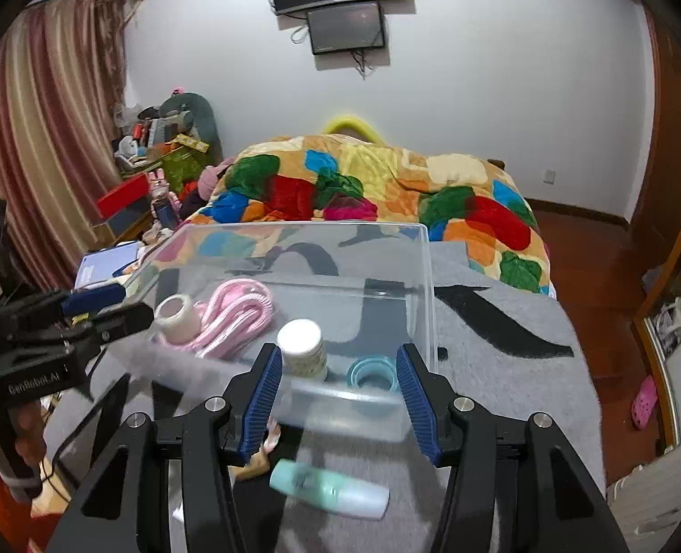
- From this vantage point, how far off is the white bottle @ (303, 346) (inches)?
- 6.5 inches.
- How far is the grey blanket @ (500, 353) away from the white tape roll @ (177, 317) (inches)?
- 10.3 inches.
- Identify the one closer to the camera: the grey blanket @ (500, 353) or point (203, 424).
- Point (203, 424).
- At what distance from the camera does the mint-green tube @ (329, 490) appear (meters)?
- 0.123 meters.
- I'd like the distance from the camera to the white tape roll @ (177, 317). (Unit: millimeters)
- 190 millimeters.
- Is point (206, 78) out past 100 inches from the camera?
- No.
